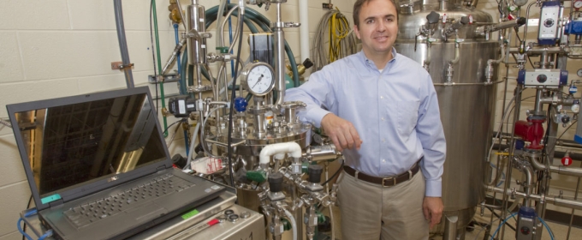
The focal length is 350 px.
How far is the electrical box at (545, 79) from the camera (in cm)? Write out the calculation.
Edges: (517, 78), (568, 78)
Physical size ≈ 27.1 cm
Apparent size = 568 - 517 = 51 px
Distance from the camera = focal length × physical size / apparent size = 350 × 27.1 / 51 = 186.0 cm
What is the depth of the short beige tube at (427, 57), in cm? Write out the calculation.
Edges: (429, 38), (425, 69)
Physical size ≈ 17.1 cm
Apparent size = √((429 - 425)² + (69 - 38)²) = 31 px
Distance from the camera = focal length × physical size / apparent size = 350 × 17.1 / 31 = 193.1 cm
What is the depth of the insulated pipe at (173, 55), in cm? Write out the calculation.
Edges: (184, 38), (162, 75)
Physical size ≈ 19.9 cm
Apparent size = √((184 - 162)² + (75 - 38)²) = 43 px
Distance from the camera = focal length × physical size / apparent size = 350 × 19.9 / 43 = 162.0 cm
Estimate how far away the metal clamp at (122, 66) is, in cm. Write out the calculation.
Edges: (110, 65), (134, 65)
Physical size ≈ 9.9 cm
Apparent size = 134 - 110 = 24 px
Distance from the camera = focal length × physical size / apparent size = 350 × 9.9 / 24 = 144.4 cm
